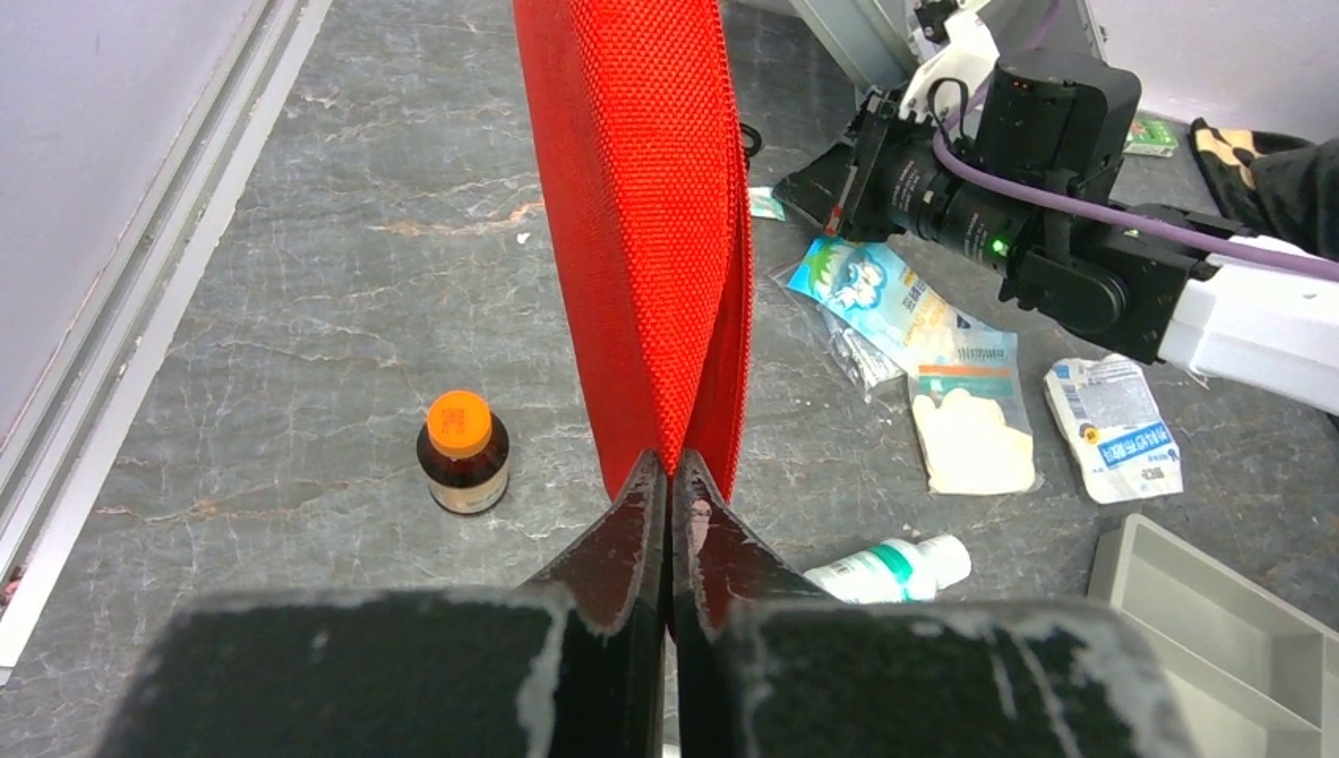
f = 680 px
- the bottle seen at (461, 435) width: 0.04 m
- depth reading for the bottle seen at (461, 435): 0.31 m
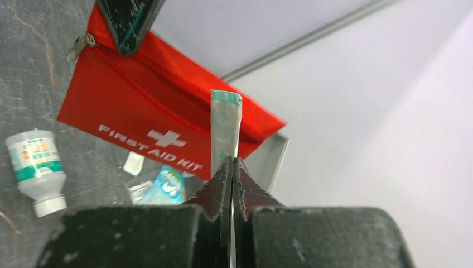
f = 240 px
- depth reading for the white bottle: 0.28 m
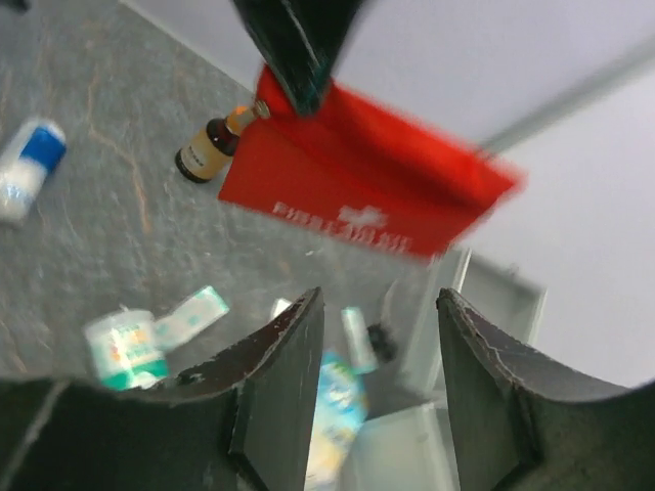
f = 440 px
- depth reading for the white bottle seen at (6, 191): 0.31 m
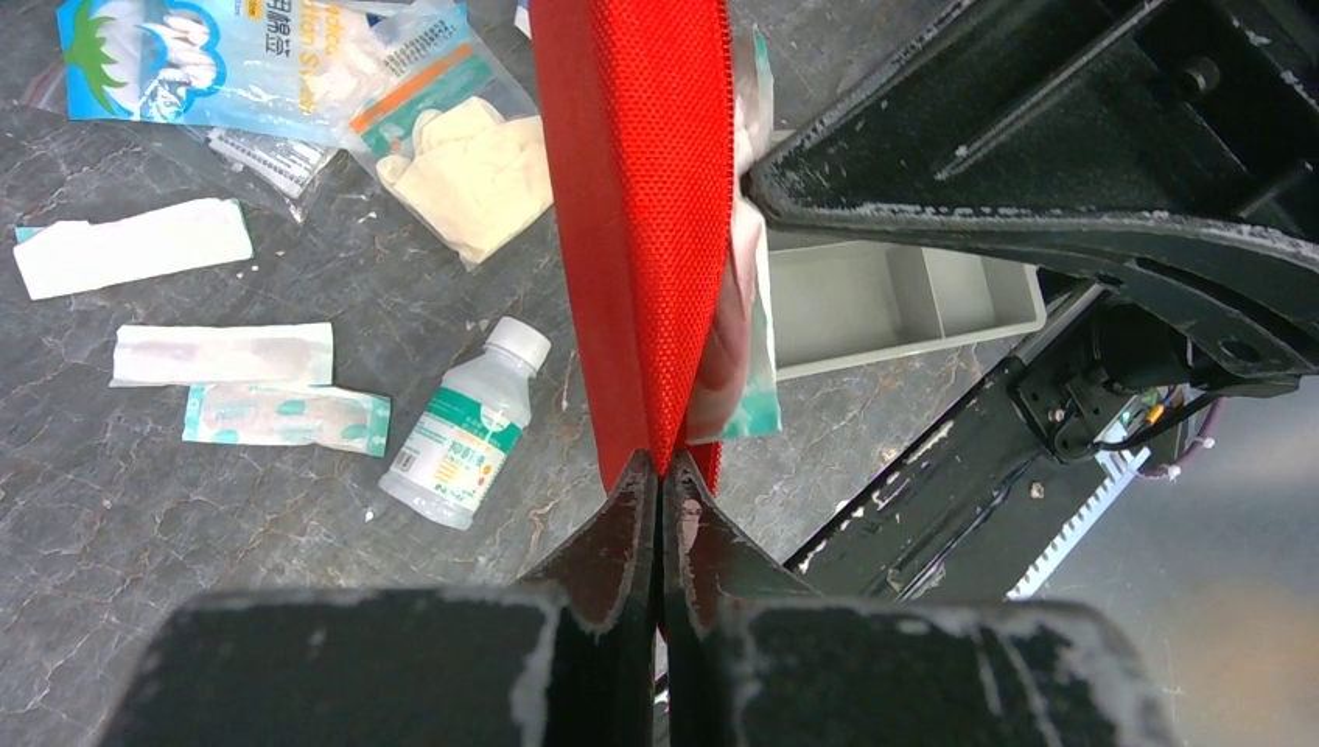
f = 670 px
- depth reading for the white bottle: 0.30 m
